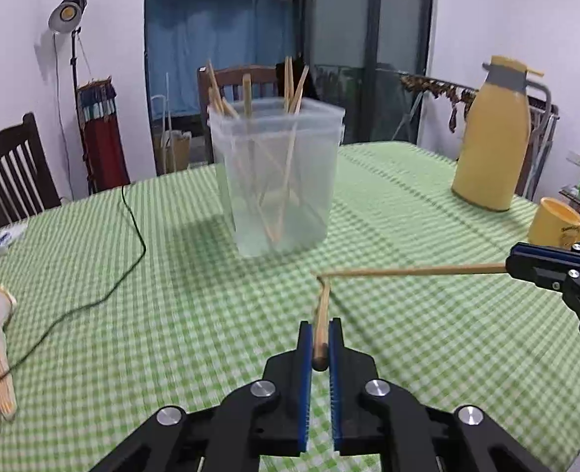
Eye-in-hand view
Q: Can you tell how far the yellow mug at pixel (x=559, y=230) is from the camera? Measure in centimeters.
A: 35.0 cm
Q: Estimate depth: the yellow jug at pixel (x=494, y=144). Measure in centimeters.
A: 45.3 cm
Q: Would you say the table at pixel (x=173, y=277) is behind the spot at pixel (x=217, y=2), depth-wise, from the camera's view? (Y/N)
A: N
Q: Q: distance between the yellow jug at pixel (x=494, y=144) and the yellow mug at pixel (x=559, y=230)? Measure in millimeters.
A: 201 mm
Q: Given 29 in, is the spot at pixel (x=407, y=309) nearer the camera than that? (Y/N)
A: Y
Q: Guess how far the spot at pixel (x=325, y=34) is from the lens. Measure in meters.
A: 1.920 m
